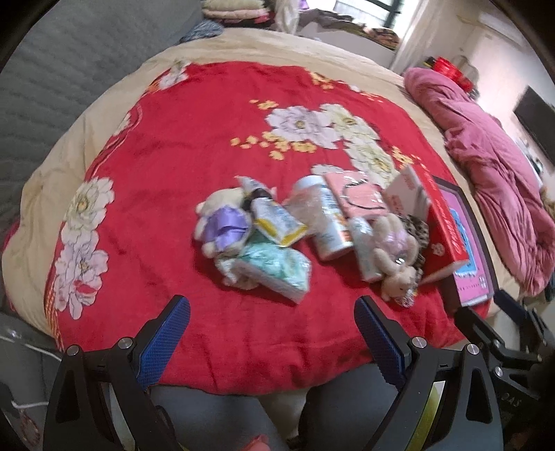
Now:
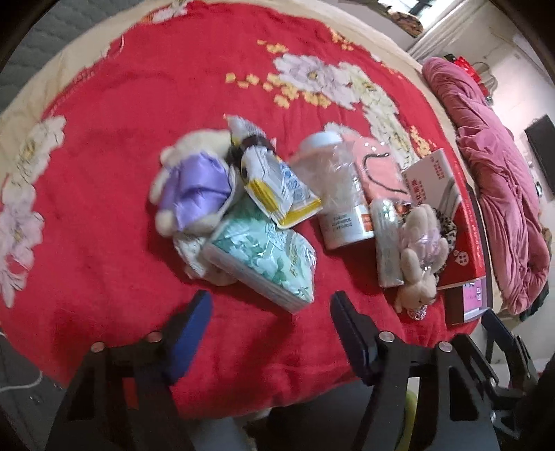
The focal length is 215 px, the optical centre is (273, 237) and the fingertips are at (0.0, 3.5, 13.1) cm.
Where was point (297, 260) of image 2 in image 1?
[294, 266]
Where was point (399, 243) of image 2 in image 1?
[371, 246]
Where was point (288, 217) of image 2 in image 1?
[285, 240]
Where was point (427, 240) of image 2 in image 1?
[392, 239]
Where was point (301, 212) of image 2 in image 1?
[294, 235]
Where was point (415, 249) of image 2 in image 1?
[383, 248]
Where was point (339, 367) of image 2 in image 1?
[337, 343]
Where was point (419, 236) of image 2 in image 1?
[383, 237]
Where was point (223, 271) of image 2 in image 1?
[248, 278]
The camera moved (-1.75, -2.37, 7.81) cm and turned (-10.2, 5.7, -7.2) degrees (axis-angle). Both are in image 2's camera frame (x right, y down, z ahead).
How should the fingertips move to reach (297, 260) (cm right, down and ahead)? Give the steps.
In image 1: (294, 266)
Lens distortion: small
With the camera's turn undone = (294, 266) rotated by (10.2, -5.7, 7.2) degrees = (271, 229)
Disparity in y = 229 - 260 = -31 px
Pixels from centre = 229 - 237 = -8 px
Depth = (focal length · move down - pixels from centre · move ahead) / disparity = (215 · (-2.37) - (-8) · 7.81) / (-31) = (-509.55 - (-62.48)) / (-31) = -447.07 / (-31) = 14.4 cm
Right of the camera = (x - centre x) · depth / focal length = (297 - 273) · 14.4 / 215 = 1.6 cm
Down from the camera = (y - centre y) · depth / focal length = (260 - 237) · 14.4 / 215 = 1.5 cm
Offset = (right, down, depth) - fingertips = (1.6, 1.5, 14.4) - (0.0, 3.5, 13.1) = (1.6, -2.0, 1.3) cm
Between the fingers? no
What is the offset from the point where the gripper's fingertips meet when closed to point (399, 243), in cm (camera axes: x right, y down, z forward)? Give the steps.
In image 1: (371, 246)
Lens distortion: too large to triangulate
Depth ≈ 15.8 cm
Right of the camera ≈ 10.5 cm
Down from the camera ≈ 0.5 cm
Offset = (right, down, depth) - fingertips = (10.5, 0.5, 15.8) - (0.0, 3.5, 13.1) = (10.5, -3.0, 2.7) cm
Between the fingers? no
